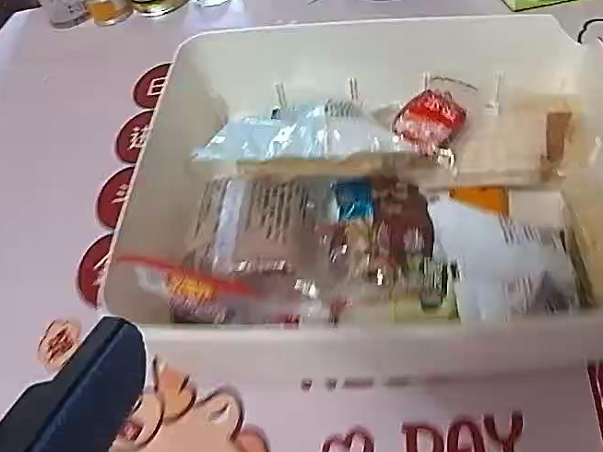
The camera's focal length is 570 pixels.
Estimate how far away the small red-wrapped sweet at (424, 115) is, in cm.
40.2
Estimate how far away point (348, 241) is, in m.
0.353
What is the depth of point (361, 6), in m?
0.580
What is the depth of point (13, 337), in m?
0.348
